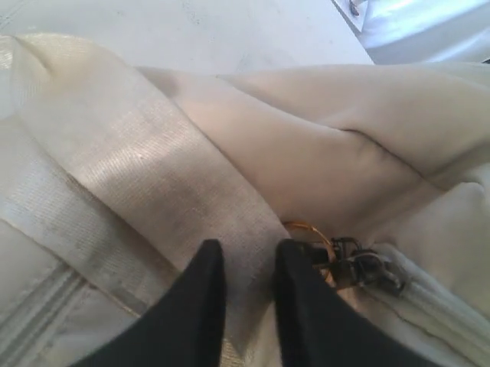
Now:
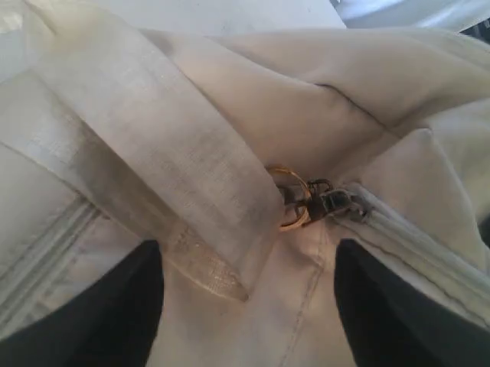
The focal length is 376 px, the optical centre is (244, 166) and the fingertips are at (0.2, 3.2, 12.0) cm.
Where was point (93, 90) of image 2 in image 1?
[83, 140]
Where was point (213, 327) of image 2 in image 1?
out of view
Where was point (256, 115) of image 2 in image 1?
[271, 163]
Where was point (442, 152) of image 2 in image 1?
out of view
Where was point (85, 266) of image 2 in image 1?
[63, 351]
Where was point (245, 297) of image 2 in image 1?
out of view
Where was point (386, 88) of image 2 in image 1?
[427, 132]
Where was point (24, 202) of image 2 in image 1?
out of view
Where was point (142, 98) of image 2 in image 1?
[139, 148]
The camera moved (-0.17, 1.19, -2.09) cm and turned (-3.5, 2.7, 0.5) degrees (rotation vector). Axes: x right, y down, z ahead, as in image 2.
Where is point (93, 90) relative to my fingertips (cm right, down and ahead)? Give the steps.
Same point in image 1: (83, 140)
Lens distortion: small
Without the rotation = (83, 140) rotated by (3.5, -2.7, -0.5) degrees = (60, 117)
Parallax in x = 60 − 93 = -33 px
Pixels from centre = 60 − 244 = -184 px
Depth = (focal length × move right − pixels from centre × move ahead) ÷ parallax = (376 × (-0.17) − (-184) × (-2.09)) ÷ (-33) = (-63.92 − 384.56) ÷ (-33) = -448.48 ÷ (-33) = 13.6 cm
Right of the camera = (x − centre x) × depth ÷ focal length = (93 − 244) × 13.6 ÷ 376 = -5.5 cm
Down from the camera = (y − centre y) × depth ÷ focal length = (90 − 166) × 13.6 ÷ 376 = -2.7 cm
From the fingertips = (right, down, depth) − fingertips = (-5.5, -2.7, 13.6) − (0.2, 3.2, 12.0) = (-5.7, -5.9, 1.6) cm
Would closing now pinch that exact spot? no
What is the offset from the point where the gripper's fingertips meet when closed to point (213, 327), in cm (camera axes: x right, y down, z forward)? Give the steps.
Same point in image 1: out of view, so can't triangulate
Estimated depth ≈ 13.6 cm
Right of the camera = (x − centre x) × depth ÷ focal length = (213 − 244) × 13.6 ÷ 376 = -1.1 cm
Down from the camera = (y − centre y) × depth ÷ focal length = (327 − 166) × 13.6 ÷ 376 = 5.8 cm
From the fingertips = (right, down, depth) − fingertips = (-1.1, 5.8, 13.6) − (0.2, 3.2, 12.0) = (-1.3, 2.6, 1.6) cm
Would closing now pinch that exact spot? no
